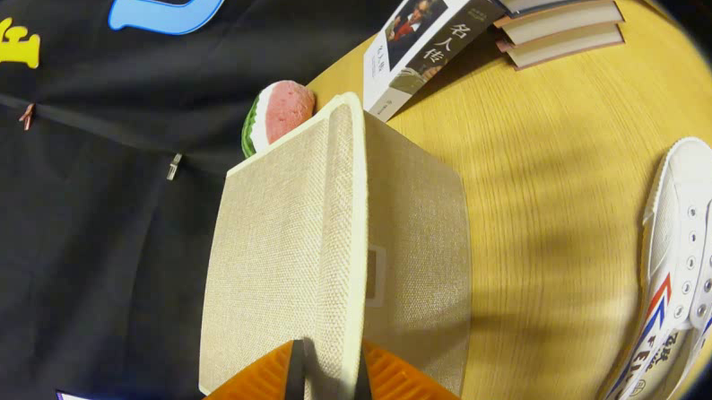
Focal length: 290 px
Depth ordering question: the yellow wooden table near (556, 186) in front of the spot at pixel (247, 398) relative to the camera? Yes or no? No
what depth is the spot at pixel (381, 238) at
In cm, please. Just the number. 17.2
How far off is the beige woven-fabric box lid near (287, 249) from whoever took this picture? In cm, please. Just the number. 18.1
